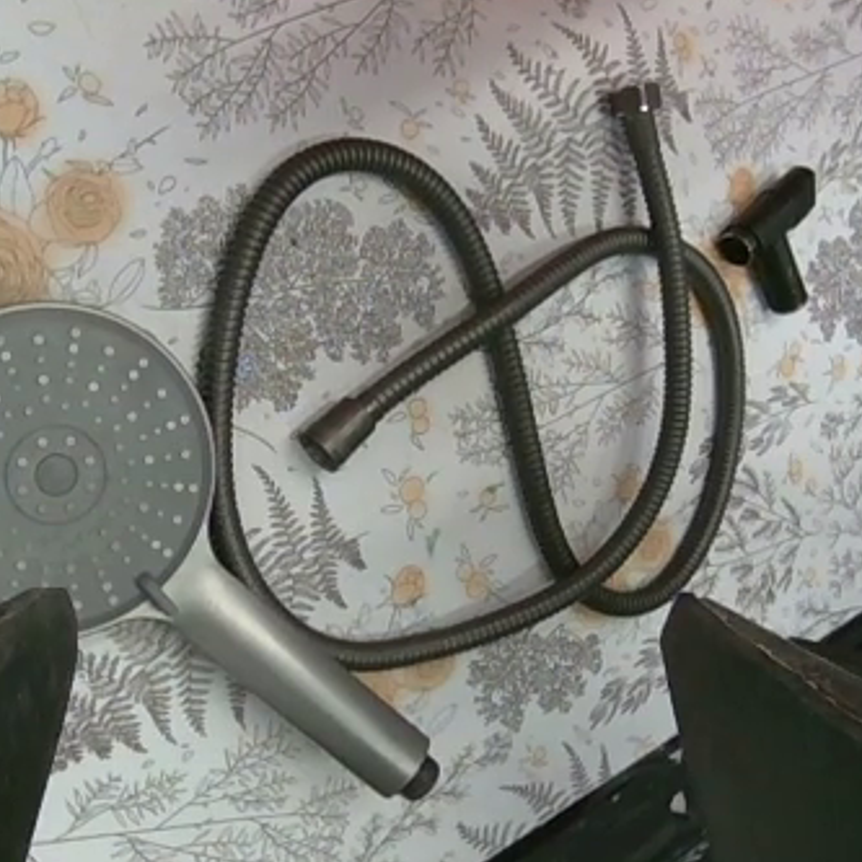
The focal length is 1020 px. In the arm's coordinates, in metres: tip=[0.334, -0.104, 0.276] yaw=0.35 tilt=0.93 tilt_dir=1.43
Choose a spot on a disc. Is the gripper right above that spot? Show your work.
Disc: pixel (45, 451)
Where the gripper would land: (15, 490)
Gap right in the image ~ 0.010 m
Gap up in the image ~ 0.013 m
Image right, in the arm's axes = (cos(yaw), sin(yaw)) = (cos(0.35), sin(0.35)) = (0.939, 0.343)
Image up, in the arm's axes = (-sin(yaw), cos(yaw)) = (-0.343, 0.939)
Move = gap right * image right + gap up * image up = 0.010 * (0.939, 0.343) + 0.013 * (-0.343, 0.939) = (0.005, 0.016) m
New position = tip + move = (0.334, -0.104) + (0.005, 0.016) = (0.339, -0.088) m
Distance to move = sqrt(0.005**2 + 0.016**2) = 0.017 m
Lined up (within 0.02 m)? 0.017 < 0.02, so yes
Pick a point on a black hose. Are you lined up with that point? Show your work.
Black hose: pixel (487, 330)
Where the gripper would land: (15, 490)
Gap right in the image ~ 0.198 m
Gap up in the image ~ 0.061 m
Image right, in the arm's axes = (cos(yaw), sin(yaw)) = (cos(0.35), sin(0.35)) = (0.939, 0.343)
Image up, in the arm's axes = (-sin(yaw), cos(yaw)) = (-0.343, 0.939)
Move = gap right * image right + gap up * image up = 0.198 * (0.939, 0.343) + 0.061 * (-0.343, 0.939) = (0.165, 0.125) m
New position = tip + move = (0.334, -0.104) + (0.165, 0.125) = (0.499, 0.021) m
Distance to move = sqrt(0.165**2 + 0.125**2) = 0.207 m
Lined up (within 0.02 m)? 0.207 >= 0.02, so no
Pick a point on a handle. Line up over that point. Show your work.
Handle: pixel (229, 625)
Where the gripper would land: (15, 490)
Gap right in the image ~ 0.075 m
Gap up in the image ~ -0.054 m
Image right, in the arm's axes = (cos(yaw), sin(yaw)) = (cos(0.35), sin(0.35)) = (0.939, 0.343)
Image up, in the arm's axes = (-sin(yaw), cos(yaw)) = (-0.343, 0.939)
Move = gap right * image right + gap up * image up = 0.075 * (0.939, 0.343) + (-0.054) * (-0.343, 0.939) = (0.089, -0.025) m
New position = tip + move = (0.334, -0.104) + (0.089, -0.025) = (0.423, -0.129) m
Distance to move = sqrt(0.089**2 + (-0.025)**2) = 0.092 m
Lined up already (within 0.02 m)? 0.092 >= 0.02, so no
